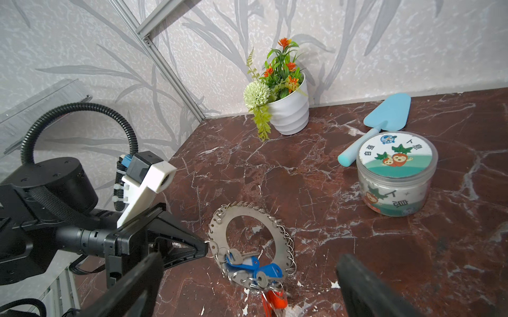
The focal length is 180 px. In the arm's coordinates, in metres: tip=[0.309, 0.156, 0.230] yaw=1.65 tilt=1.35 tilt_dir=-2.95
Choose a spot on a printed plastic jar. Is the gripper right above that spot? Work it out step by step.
Printed plastic jar: at (397, 156)
Where the gripper would land: below the image
Offset right in the image: about 0.154 m
Offset up in the image: about 0.137 m
Image right, in the arm's axes = (cos(yaw), sin(yaw)) = (cos(1.65), sin(1.65)) = (-0.079, 0.997)
Image up, in the arm's axes = (-sin(yaw), cos(yaw)) = (-0.997, -0.079)
Move = offset right * image right + offset up * image up = 0.154 * (-0.079, 0.997) + 0.137 * (-0.997, -0.079) = (-0.149, 0.143) m
Target = tip + move = (0.309, 0.156) + (-0.149, 0.143) = (0.160, 0.299) m
Distance to move = sqrt((-0.149)^2 + 0.143^2) = 0.207 m
Lined up (within 0.02 m)? 0.207 >= 0.02, so no
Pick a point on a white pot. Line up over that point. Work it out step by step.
White pot: at (288, 110)
Where the gripper would land: below the image
Offset right in the image: about 0.048 m
Offset up in the image: about 0.356 m
Image right, in the arm's axes = (cos(yaw), sin(yaw)) = (cos(1.65), sin(1.65)) = (-0.079, 0.997)
Image up, in the arm's axes = (-sin(yaw), cos(yaw)) = (-0.997, -0.079)
Move = offset right * image right + offset up * image up = 0.048 * (-0.079, 0.997) + 0.356 * (-0.997, -0.079) = (-0.359, 0.020) m
Target = tip + move = (0.309, 0.156) + (-0.359, 0.020) = (-0.050, 0.176) m
Distance to move = sqrt((-0.359)^2 + 0.020^2) = 0.360 m
Lined up before moving (within 0.02 m)? 0.360 >= 0.02, so no
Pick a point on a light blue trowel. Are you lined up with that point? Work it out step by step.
Light blue trowel: at (387, 118)
Where the gripper would land: below the image
Offset right in the image: about 0.224 m
Offset up in the image: about 0.289 m
Image right, in the arm's axes = (cos(yaw), sin(yaw)) = (cos(1.65), sin(1.65)) = (-0.079, 0.997)
Image up, in the arm's axes = (-sin(yaw), cos(yaw)) = (-0.997, -0.079)
Move = offset right * image right + offset up * image up = 0.224 * (-0.079, 0.997) + 0.289 * (-0.997, -0.079) = (-0.306, 0.200) m
Target = tip + move = (0.309, 0.156) + (-0.306, 0.200) = (0.003, 0.356) m
Distance to move = sqrt((-0.306)^2 + 0.200^2) = 0.366 m
Lined up (within 0.02 m)? 0.366 >= 0.02, so no
